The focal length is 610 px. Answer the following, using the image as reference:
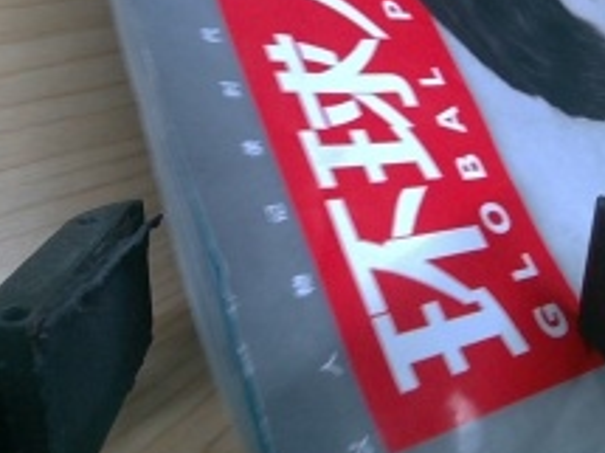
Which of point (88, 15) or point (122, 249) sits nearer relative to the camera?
point (122, 249)

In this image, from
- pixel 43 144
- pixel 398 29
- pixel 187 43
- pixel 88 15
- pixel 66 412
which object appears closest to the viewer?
pixel 66 412

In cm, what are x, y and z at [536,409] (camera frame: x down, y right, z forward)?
(2.6, 3.4, 8.9)

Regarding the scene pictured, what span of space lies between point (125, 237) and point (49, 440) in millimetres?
31

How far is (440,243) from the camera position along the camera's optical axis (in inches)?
3.71

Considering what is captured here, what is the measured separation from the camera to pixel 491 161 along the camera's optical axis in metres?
0.11

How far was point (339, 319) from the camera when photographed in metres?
0.08

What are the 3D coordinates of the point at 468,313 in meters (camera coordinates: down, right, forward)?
(0.013, 0.025, 0.091)

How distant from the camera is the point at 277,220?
0.278 feet

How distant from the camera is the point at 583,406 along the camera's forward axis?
0.09 m

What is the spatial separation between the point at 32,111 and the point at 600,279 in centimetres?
12.7

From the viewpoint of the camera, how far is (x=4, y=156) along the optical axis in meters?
0.14

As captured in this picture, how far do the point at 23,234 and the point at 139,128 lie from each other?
4.0 centimetres

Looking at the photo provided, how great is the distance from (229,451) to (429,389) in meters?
0.06

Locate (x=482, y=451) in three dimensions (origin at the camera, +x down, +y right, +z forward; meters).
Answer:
(0.034, 0.027, 0.094)

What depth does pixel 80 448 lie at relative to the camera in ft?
0.23

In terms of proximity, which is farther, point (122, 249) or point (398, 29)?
point (398, 29)

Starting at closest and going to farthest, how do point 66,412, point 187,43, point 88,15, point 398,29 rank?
point 66,412 < point 187,43 < point 398,29 < point 88,15

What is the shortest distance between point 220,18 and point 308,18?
0.054ft

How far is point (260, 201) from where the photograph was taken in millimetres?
85

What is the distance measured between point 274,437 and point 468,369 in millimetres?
32

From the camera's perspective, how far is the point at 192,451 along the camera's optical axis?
13.1 cm

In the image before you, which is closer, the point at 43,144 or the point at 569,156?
the point at 569,156
